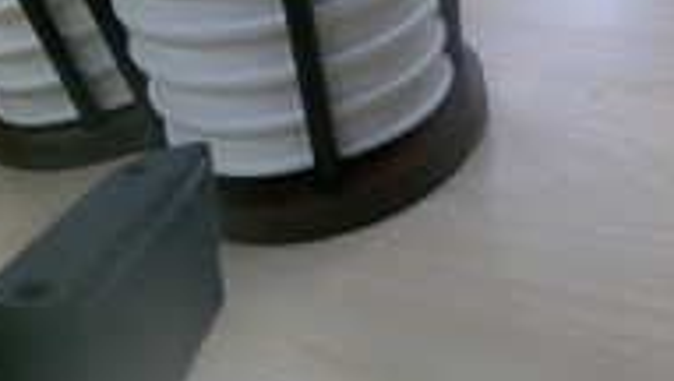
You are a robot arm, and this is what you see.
[request] Along the viewing direction, how far away is the spot at (x=478, y=202)?
[A] 13.3cm
[B] 48.6cm
[C] 20.5cm
[D] 31.6cm
[reply] C
[request] Can you tell me whether the spot at (x=612, y=354) or the spot at (x=400, y=107) is closer to the camera?
[A] the spot at (x=400, y=107)
[B] the spot at (x=612, y=354)
[reply] B
[request] Compute the depth of the spot at (x=619, y=118) in camera coordinates.
[A] 12.0cm
[B] 6.6cm
[C] 3.6cm
[D] 21.7cm
[reply] D
[request] How far does the spot at (x=308, y=47) sit from the spot at (x=478, y=202)?
[A] 6.3cm
[B] 3.5cm
[reply] A
[request] Checking: how far is the spot at (x=308, y=47) from my camera right now?
[A] 18.0cm
[B] 34.6cm
[C] 66.4cm
[D] 9.4cm
[reply] A
[request] Tell me the distance from the viewpoint to the spot at (x=351, y=269).
[A] 19.8cm
[B] 11.0cm
[reply] A
[request] how about the spot at (x=527, y=266), is it farther than 10cm from the camera
[A] No
[B] Yes
[reply] B
